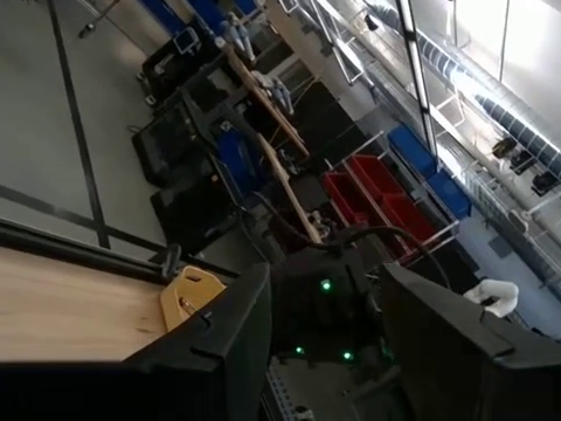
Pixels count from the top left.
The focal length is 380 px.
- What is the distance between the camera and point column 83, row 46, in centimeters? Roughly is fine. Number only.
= 325
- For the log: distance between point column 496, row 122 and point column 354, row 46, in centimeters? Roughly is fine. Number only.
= 212
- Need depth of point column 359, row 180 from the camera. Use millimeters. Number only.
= 3532
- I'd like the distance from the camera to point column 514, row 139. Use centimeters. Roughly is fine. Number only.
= 343
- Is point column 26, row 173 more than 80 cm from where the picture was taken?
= yep
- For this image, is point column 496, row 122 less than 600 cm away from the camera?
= yep
